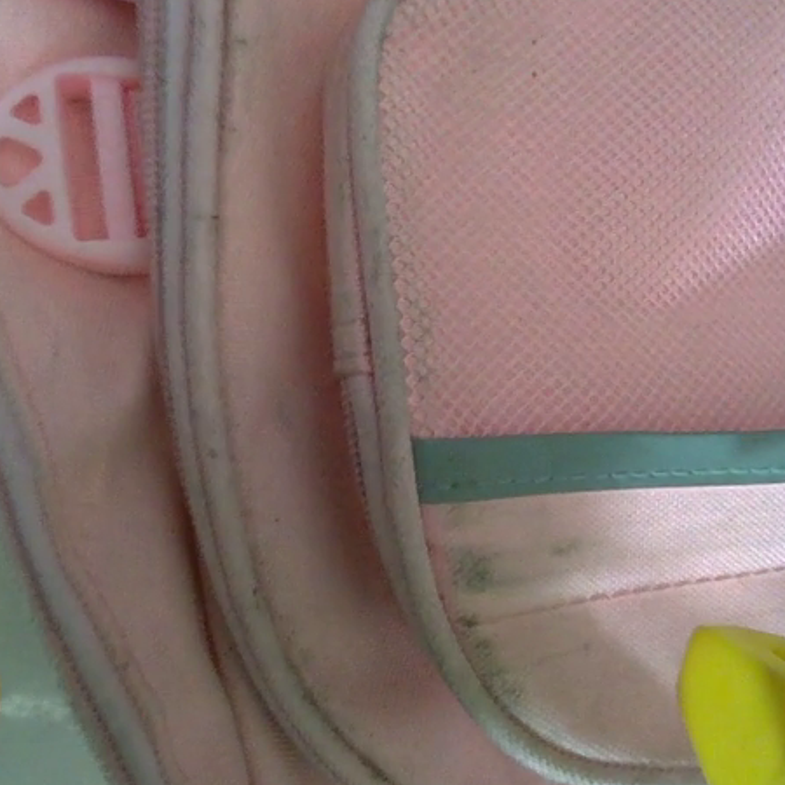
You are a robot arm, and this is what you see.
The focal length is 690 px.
(1) A puck slides from the backpack located at (588, 292) horizontally toward the left border of the image. Will it go over the image's central vertical line?
Solution: yes
(2) To tow the backpack located at (588, 292) further from the centre of the photo, which side of it should the rope be tied to, left or right?
Solution: right
